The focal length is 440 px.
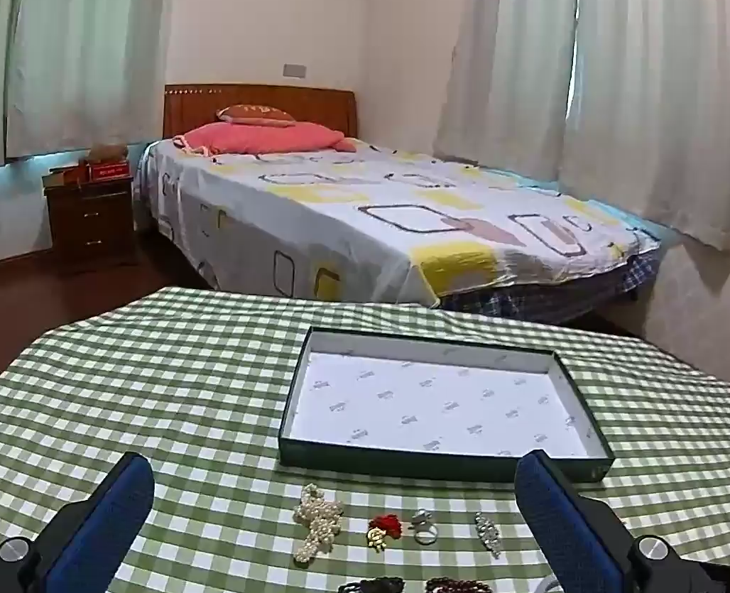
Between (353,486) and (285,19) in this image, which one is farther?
(285,19)

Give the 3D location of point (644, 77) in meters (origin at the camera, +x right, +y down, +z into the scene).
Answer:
(1.154, -0.920, 1.365)

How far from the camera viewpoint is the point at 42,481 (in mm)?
289

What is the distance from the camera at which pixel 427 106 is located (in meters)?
2.453

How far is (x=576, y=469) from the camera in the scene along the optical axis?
14.27 inches

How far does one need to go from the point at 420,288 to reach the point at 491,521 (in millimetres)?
465

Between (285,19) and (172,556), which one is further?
(285,19)

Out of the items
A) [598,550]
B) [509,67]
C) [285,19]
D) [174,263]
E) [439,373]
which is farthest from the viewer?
[285,19]

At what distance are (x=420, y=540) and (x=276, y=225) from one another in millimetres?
880

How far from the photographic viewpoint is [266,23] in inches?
92.45

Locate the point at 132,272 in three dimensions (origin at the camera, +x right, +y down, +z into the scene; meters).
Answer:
(-1.138, -0.138, 1.944)

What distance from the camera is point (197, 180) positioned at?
152.5 cm

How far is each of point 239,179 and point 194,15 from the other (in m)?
1.595

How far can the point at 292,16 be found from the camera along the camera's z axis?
7.976ft

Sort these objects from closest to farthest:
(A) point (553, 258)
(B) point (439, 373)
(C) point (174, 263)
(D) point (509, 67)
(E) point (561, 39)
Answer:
(B) point (439, 373) → (A) point (553, 258) → (E) point (561, 39) → (D) point (509, 67) → (C) point (174, 263)

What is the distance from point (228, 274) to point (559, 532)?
135.2 cm

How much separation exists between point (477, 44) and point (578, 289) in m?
1.527

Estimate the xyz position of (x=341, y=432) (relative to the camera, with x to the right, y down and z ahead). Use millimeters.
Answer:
(-23, 134, 416)

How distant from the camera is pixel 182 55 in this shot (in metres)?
2.118

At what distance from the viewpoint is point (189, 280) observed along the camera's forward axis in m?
1.906

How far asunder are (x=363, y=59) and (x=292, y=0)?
66.3 cm

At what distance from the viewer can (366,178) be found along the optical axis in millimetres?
1512

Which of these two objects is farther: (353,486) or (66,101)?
(66,101)
